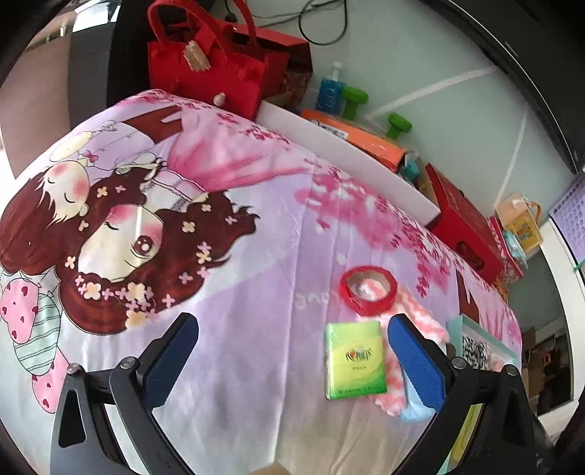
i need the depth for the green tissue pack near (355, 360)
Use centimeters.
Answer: 15.3 cm
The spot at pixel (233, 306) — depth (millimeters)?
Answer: 167 mm
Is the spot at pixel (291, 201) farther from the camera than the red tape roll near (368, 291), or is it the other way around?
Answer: the spot at pixel (291, 201)
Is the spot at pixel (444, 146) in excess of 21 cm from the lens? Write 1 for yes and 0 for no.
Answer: 1
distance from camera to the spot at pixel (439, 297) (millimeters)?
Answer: 282 mm
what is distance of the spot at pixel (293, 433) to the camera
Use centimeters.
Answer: 12.7 cm
